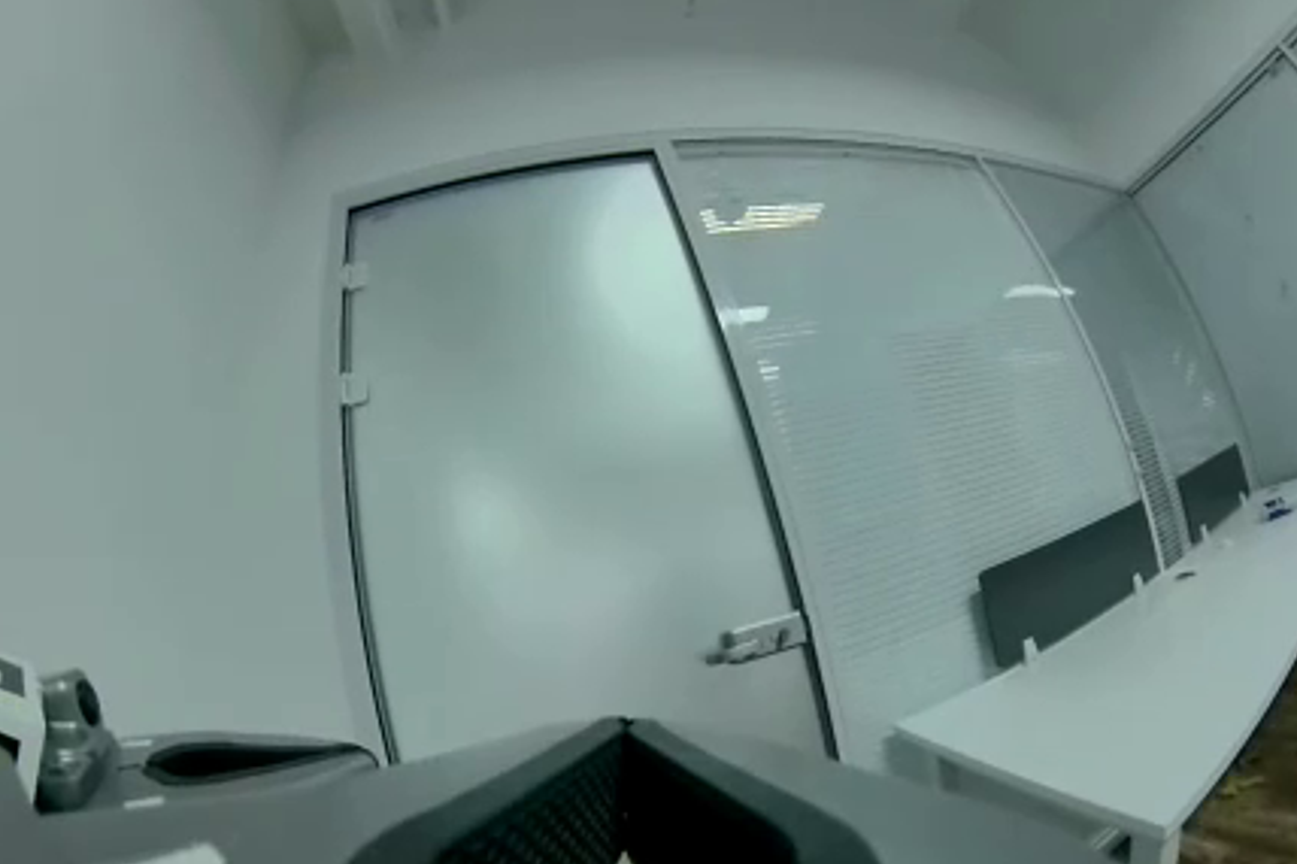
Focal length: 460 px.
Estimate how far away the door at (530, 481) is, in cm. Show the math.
Physical size ≈ 86.4 cm
Opposite edges: (348, 513), (755, 443)
Size in pixels = √((755 − 348)² + (513 − 443)²) = 413 px
Distance = focal length × physical size / size in pixels = 460 × 86.4 / 413 = 96.2 cm
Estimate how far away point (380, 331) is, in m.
0.953
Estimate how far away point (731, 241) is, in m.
1.052
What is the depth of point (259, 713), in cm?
71.2
